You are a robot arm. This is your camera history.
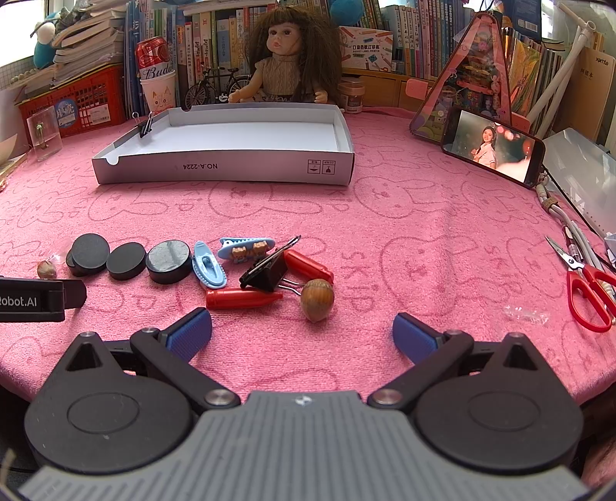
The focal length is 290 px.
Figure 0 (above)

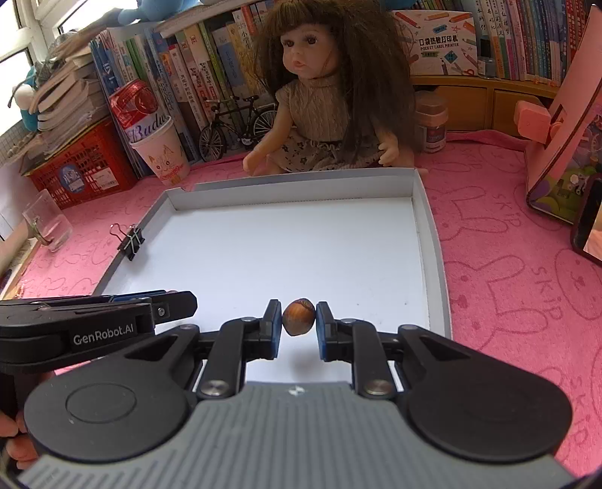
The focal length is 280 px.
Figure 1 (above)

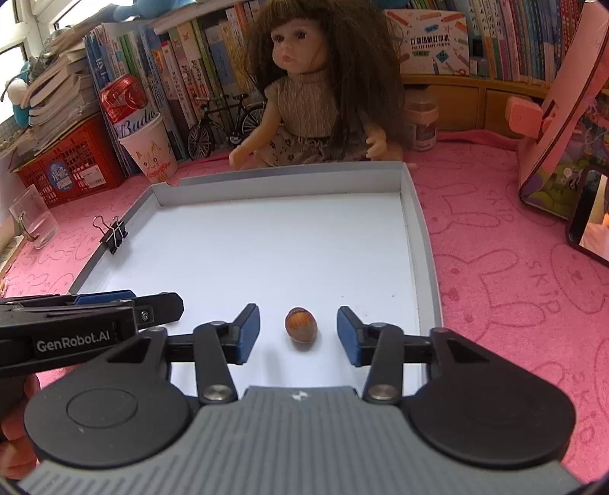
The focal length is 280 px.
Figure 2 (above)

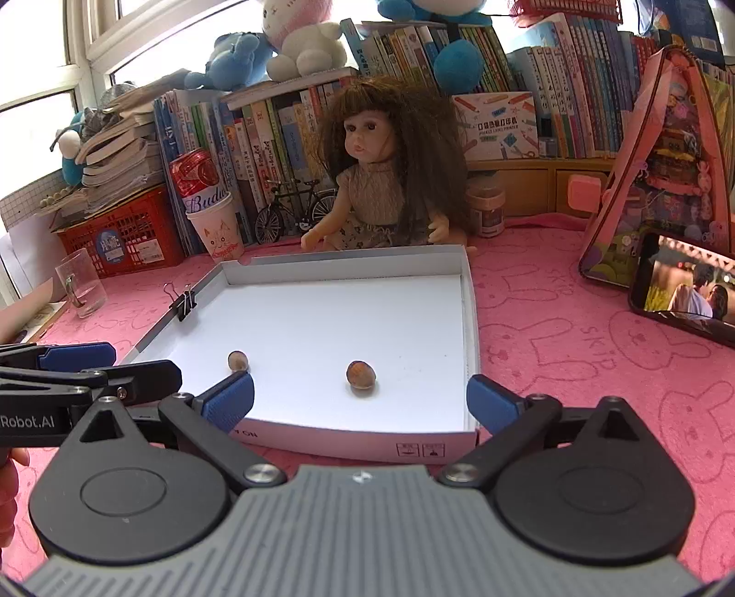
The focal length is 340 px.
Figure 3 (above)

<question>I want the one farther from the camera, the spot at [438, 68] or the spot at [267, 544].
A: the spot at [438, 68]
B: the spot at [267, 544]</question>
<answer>A: the spot at [438, 68]</answer>
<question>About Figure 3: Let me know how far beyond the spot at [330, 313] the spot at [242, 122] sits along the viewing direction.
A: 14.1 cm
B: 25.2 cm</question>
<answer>A: 14.1 cm</answer>
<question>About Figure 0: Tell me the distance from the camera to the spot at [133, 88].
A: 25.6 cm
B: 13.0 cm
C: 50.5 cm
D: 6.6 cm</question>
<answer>C: 50.5 cm</answer>
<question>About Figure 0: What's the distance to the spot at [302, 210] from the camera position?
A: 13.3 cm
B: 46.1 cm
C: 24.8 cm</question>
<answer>C: 24.8 cm</answer>
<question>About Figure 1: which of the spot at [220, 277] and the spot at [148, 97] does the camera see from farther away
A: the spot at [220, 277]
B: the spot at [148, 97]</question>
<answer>B: the spot at [148, 97]</answer>
